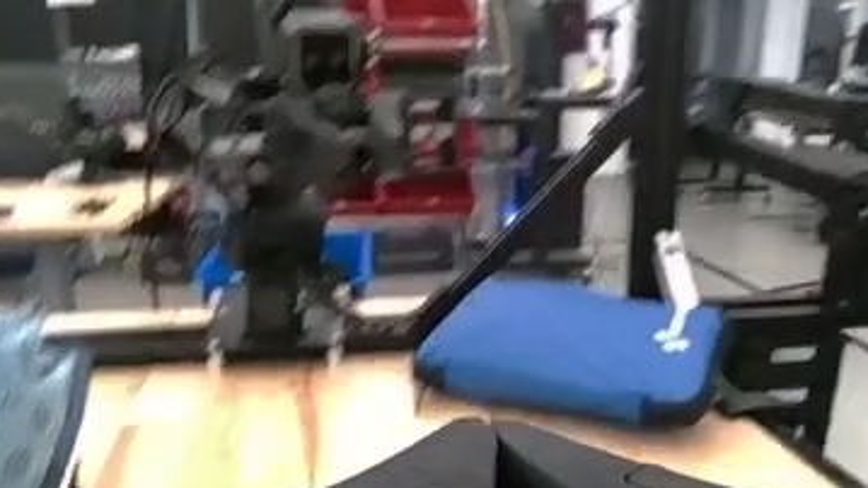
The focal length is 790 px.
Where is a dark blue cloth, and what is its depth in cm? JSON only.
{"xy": [545, 344], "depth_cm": 61.0}
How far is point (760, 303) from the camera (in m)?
0.85
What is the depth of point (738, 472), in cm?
51.7
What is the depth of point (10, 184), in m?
2.29
